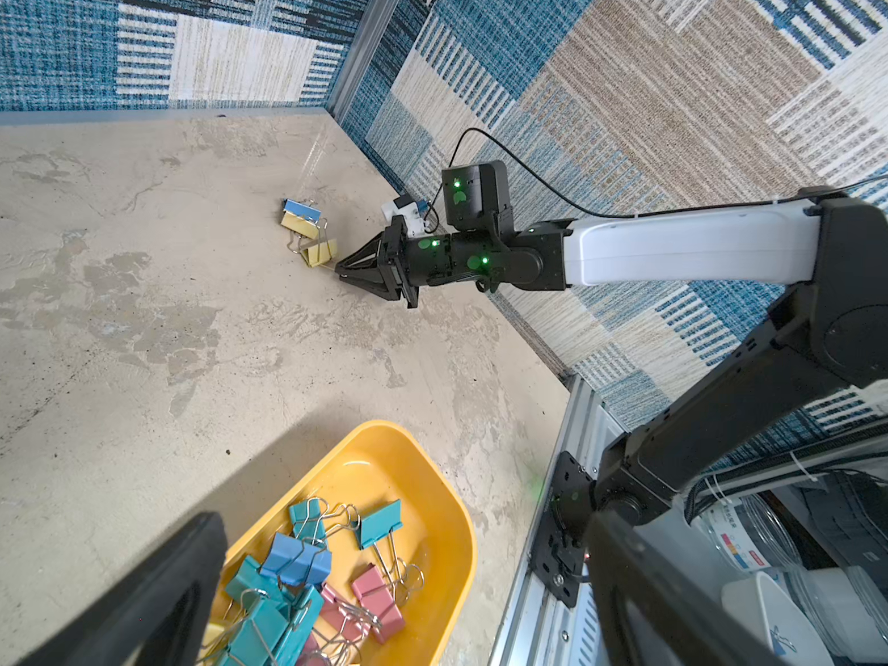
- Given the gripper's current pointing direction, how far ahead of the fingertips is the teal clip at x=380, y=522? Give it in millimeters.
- 183 millimeters
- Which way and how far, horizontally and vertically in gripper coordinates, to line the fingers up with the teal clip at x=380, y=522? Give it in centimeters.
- 2.9 centimeters left, then 24.8 centimeters down
